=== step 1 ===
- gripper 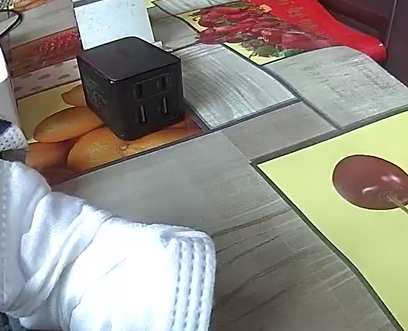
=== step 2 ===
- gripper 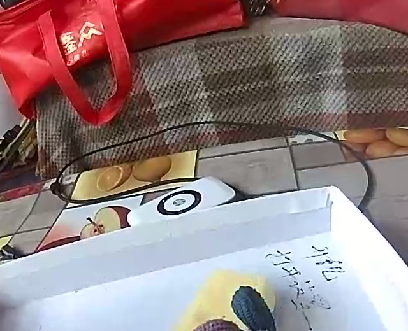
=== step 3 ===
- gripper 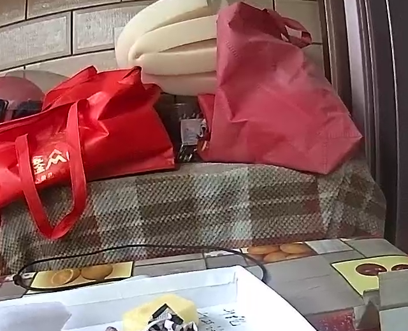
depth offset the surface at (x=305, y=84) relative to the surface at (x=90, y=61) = -321 mm
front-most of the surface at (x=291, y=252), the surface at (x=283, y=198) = the surface at (x=291, y=252)
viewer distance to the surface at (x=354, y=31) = 779 mm
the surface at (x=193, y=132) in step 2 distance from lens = 591 mm
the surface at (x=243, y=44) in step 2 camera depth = 521 mm
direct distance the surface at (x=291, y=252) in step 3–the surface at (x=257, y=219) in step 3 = 137 mm
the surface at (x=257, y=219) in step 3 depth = 666 mm
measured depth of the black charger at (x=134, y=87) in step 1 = 192 mm
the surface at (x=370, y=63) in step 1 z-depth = 247 mm
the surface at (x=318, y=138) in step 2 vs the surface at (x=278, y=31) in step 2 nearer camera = the surface at (x=318, y=138) in step 2
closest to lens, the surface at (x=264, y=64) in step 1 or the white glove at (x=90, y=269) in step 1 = the white glove at (x=90, y=269) in step 1
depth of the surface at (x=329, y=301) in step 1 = 121 mm
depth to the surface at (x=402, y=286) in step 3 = 262 mm
